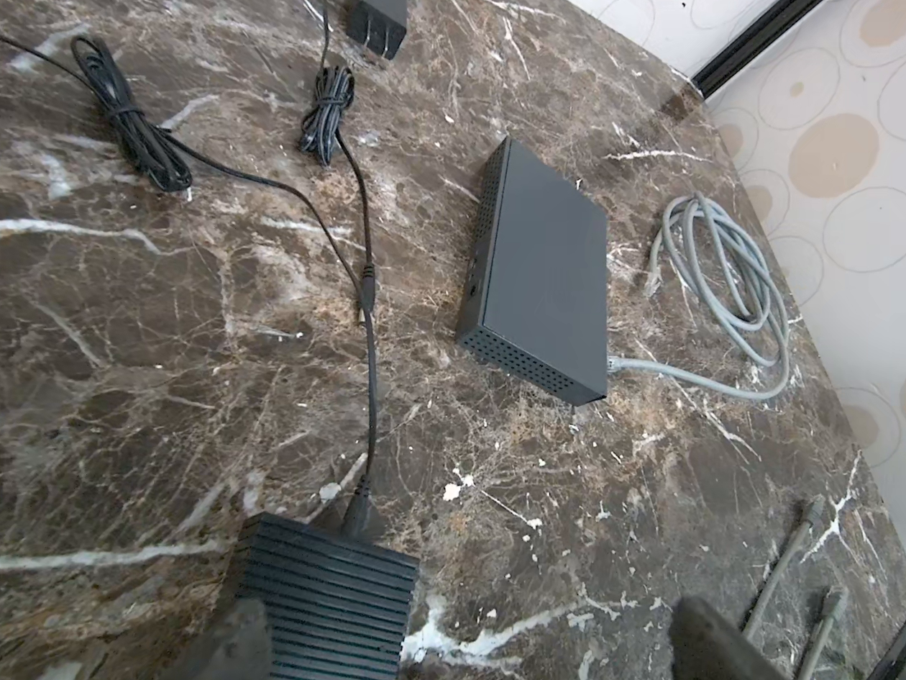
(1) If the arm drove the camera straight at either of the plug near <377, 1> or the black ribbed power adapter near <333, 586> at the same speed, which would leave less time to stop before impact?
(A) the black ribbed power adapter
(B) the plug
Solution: (A) the black ribbed power adapter
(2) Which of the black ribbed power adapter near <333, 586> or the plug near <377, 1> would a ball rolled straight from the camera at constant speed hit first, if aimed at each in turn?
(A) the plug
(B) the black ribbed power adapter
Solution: (B) the black ribbed power adapter
